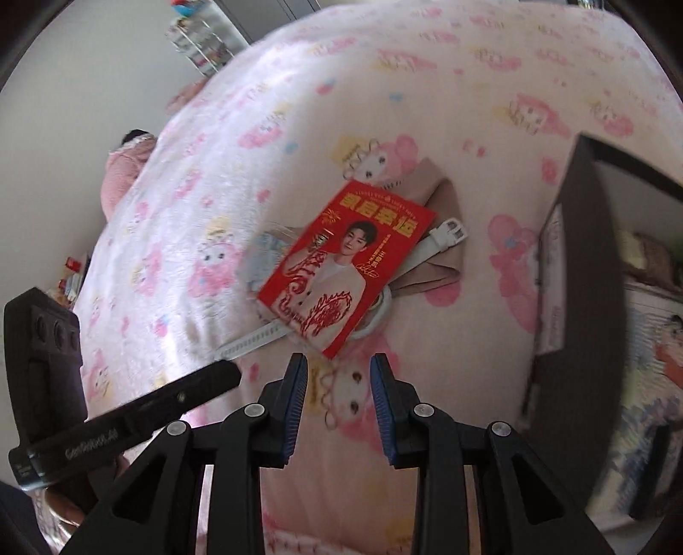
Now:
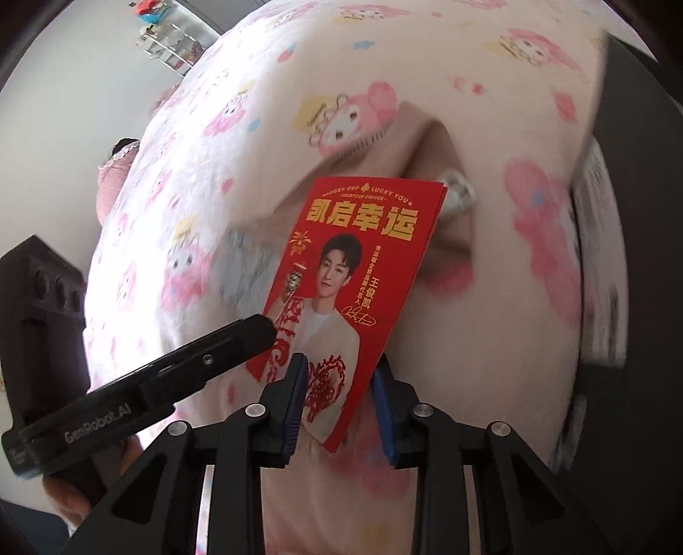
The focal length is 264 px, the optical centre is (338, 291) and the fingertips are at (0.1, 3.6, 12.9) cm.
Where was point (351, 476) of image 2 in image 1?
[358, 435]
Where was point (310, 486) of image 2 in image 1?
[318, 446]
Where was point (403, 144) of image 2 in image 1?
[418, 194]
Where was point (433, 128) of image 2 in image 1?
[443, 185]
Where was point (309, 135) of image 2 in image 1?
[343, 169]
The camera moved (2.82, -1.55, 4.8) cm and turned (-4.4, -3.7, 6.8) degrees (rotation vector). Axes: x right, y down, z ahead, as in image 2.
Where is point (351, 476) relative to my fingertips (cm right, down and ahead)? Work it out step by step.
In image 1: (358, 435)
Lens distortion: too large to triangulate
Depth by eye ≈ 11.6 cm
Right of the camera ≈ 0.7 cm
Down from the camera ≈ 9.8 cm
Offset = (right, down, depth) - fingertips = (0.7, 9.8, 11.6) - (0.1, 3.6, 12.9) = (0.6, 6.2, -1.3) cm
Is that point where the fingertips would close? no
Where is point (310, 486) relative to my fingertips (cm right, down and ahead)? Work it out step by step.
In image 1: (318, 446)
Lens distortion: too large to triangulate
Depth by eye ≈ 12.4 cm
Right of the camera ≈ -1.7 cm
Down from the camera ≈ 11.4 cm
Offset = (right, down, depth) - fingertips = (-1.7, 11.4, 12.4) - (0.1, 3.6, 12.9) = (-1.8, 7.8, -0.5) cm
Is that point where the fingertips would close? no
